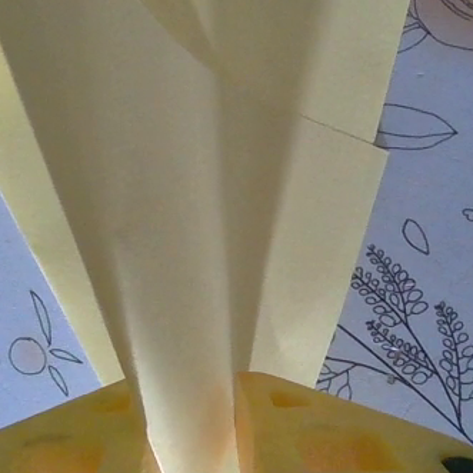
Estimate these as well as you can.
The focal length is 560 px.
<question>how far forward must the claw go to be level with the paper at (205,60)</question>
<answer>About 1.1 in.</answer>
